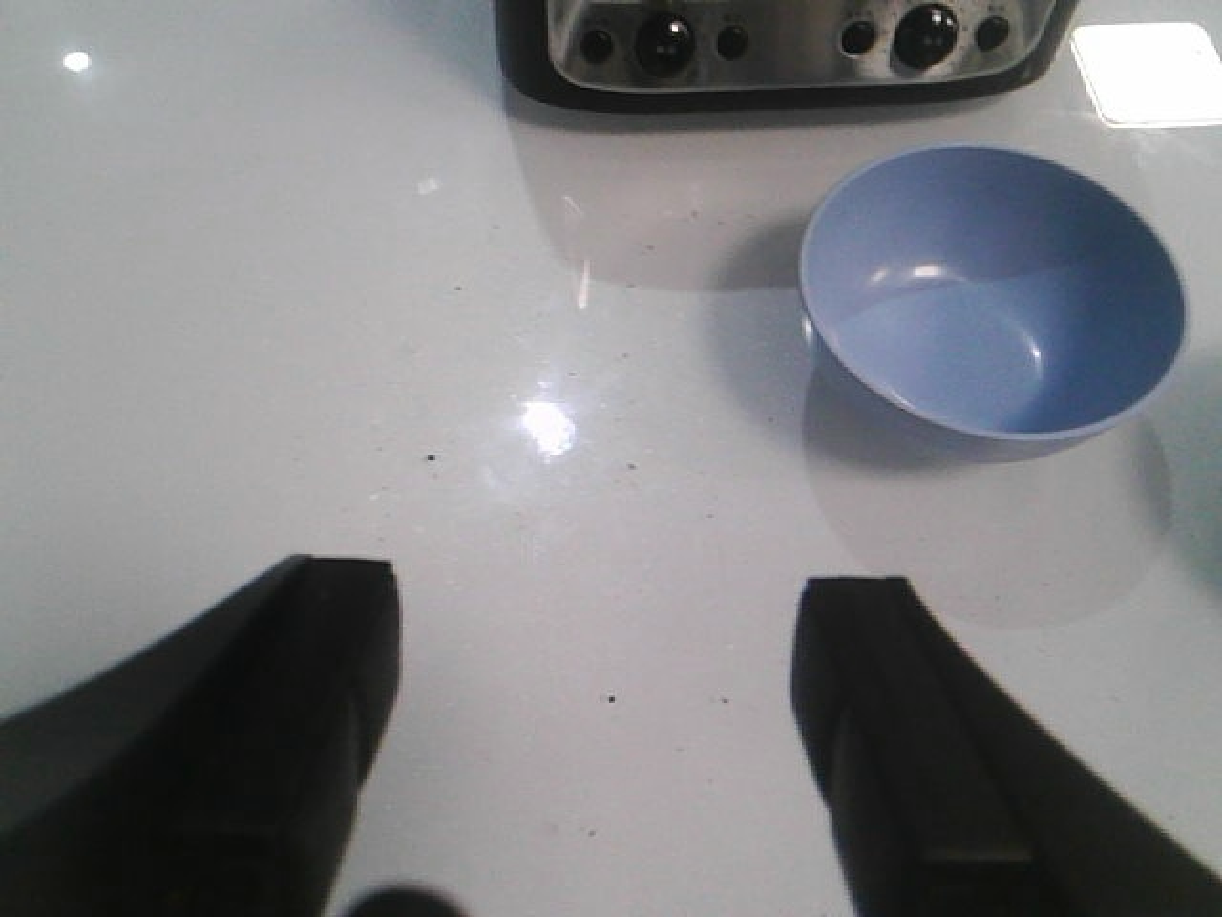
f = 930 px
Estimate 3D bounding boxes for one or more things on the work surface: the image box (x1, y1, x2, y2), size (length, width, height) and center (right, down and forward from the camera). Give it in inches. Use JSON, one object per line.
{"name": "blue bowl", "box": [800, 147, 1186, 460], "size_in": [5.2, 4.9, 2.3], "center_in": [5.5, -2.0, 14.0]}

